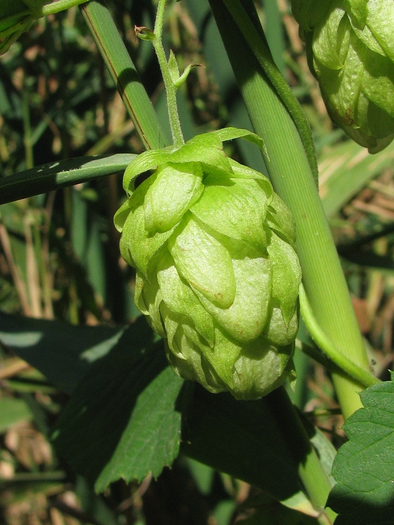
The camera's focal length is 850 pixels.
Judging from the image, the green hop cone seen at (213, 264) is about 0.035m long.
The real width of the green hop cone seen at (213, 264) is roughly 0.022m.
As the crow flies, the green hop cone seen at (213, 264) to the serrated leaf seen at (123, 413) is 0.057m.
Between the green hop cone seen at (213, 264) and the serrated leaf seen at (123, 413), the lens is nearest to the green hop cone.
